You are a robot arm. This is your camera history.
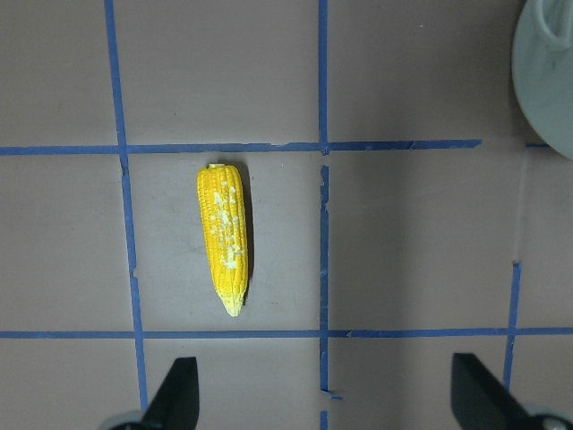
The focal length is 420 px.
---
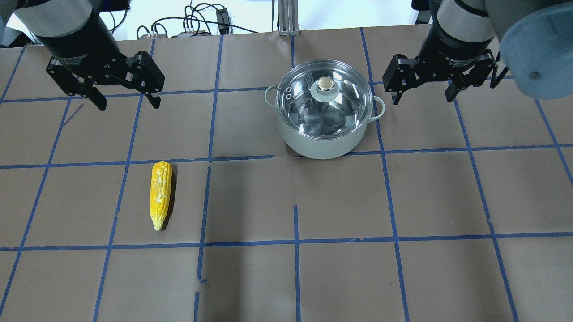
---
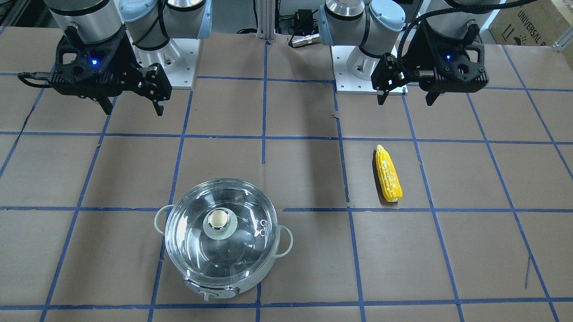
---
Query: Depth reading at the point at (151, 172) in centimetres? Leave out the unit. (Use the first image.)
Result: 49.4
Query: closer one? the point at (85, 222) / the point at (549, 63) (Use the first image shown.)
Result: point at (549, 63)
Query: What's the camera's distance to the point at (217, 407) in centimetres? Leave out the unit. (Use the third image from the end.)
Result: 55.3
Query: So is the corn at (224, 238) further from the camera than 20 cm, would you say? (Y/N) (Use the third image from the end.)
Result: Y
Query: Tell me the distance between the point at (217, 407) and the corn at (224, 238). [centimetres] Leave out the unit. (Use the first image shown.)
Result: 24.8
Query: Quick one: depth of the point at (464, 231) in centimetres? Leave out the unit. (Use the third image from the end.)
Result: 50.2
